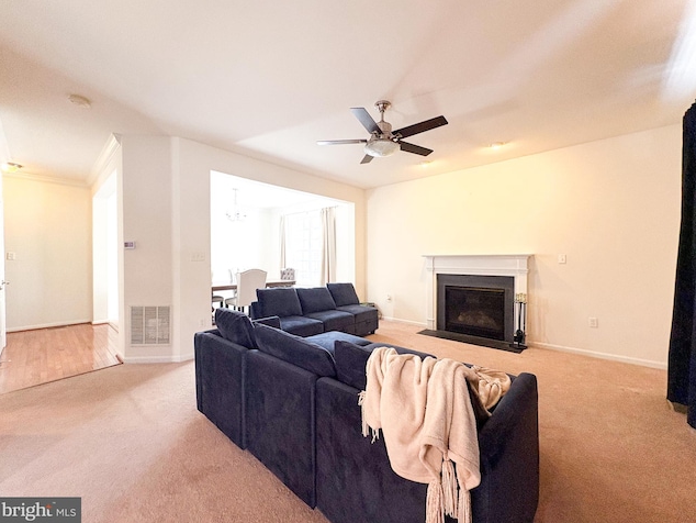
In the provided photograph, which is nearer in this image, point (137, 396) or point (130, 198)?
point (137, 396)

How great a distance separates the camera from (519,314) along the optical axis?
14.5ft

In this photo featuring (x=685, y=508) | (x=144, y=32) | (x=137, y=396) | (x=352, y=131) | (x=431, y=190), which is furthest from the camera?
(x=431, y=190)

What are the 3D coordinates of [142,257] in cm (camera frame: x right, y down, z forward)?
(-263, -5, 376)

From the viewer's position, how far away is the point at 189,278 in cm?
390

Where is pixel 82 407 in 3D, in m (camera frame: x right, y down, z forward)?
(-2.34, 1.29, 2.60)

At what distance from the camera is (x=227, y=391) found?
2123 mm

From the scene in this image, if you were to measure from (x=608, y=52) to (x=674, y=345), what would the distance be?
2458mm

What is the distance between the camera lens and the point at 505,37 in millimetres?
2048

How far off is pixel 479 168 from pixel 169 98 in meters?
4.44

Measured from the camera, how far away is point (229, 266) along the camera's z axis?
8.43 meters

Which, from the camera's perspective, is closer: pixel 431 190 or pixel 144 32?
pixel 144 32

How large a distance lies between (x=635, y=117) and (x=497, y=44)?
2.33 metres

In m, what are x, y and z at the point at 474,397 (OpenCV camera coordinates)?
(0.47, 0.50, 1.10)

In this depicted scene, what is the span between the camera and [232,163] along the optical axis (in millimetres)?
4354

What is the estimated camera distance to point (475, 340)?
4.66 m

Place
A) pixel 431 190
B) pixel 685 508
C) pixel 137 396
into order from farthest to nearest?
1. pixel 431 190
2. pixel 137 396
3. pixel 685 508

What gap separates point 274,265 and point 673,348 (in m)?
8.27

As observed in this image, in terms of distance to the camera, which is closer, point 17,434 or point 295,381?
point 295,381

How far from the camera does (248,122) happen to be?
3.34 meters

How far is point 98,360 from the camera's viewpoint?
3767 mm

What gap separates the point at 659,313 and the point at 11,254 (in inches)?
381

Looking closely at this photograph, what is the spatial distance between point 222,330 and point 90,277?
5576 mm
